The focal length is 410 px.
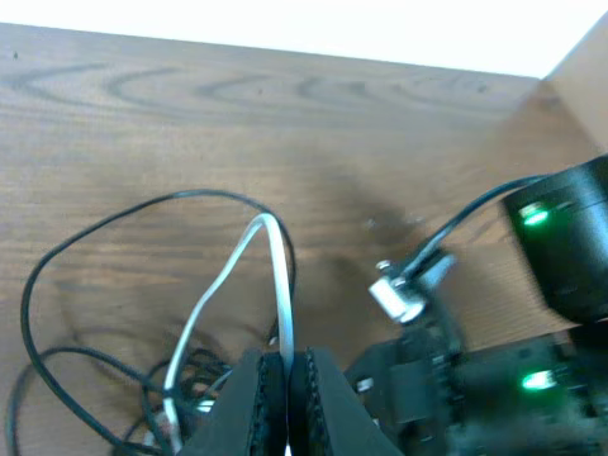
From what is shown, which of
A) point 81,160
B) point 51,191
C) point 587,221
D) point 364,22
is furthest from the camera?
point 364,22

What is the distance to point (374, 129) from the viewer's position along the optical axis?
22.12 inches

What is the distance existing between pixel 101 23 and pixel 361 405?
0.566 m

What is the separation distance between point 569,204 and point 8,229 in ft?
1.285

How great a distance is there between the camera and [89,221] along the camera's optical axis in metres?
0.361

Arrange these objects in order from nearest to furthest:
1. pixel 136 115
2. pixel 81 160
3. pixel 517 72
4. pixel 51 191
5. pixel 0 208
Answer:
1. pixel 0 208
2. pixel 51 191
3. pixel 81 160
4. pixel 136 115
5. pixel 517 72

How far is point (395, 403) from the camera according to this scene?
0.186 metres

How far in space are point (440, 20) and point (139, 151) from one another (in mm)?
498

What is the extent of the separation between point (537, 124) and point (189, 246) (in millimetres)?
641

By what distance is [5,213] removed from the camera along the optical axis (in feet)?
1.115

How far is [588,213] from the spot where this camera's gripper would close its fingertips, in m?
0.138

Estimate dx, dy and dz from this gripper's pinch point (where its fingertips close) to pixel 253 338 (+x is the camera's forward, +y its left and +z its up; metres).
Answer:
(0.260, 0.039, -0.062)

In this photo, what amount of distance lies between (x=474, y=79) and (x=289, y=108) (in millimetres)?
394

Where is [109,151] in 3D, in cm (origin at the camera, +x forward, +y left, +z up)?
(40.6, 19.7, 7.7)

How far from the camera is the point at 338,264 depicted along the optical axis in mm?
425

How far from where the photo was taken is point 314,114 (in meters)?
0.539

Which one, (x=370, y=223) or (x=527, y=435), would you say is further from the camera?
(x=370, y=223)

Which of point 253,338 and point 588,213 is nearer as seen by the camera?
point 588,213

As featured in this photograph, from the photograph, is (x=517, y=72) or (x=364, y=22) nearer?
(x=364, y=22)

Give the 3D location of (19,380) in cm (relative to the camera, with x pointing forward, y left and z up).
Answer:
(28.2, 20.3, -10.9)

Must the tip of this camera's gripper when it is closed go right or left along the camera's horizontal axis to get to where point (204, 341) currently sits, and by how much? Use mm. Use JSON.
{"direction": "left", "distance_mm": 78}

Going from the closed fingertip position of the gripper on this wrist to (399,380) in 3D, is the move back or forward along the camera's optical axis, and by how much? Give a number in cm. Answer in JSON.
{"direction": "forward", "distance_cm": 9.7}

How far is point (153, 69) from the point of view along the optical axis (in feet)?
1.597

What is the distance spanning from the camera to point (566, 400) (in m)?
0.168

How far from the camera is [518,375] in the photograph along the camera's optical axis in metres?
0.182

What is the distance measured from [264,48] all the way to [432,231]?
0.343 meters

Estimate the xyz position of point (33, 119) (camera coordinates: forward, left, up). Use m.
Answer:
(0.396, 0.270, 0.108)
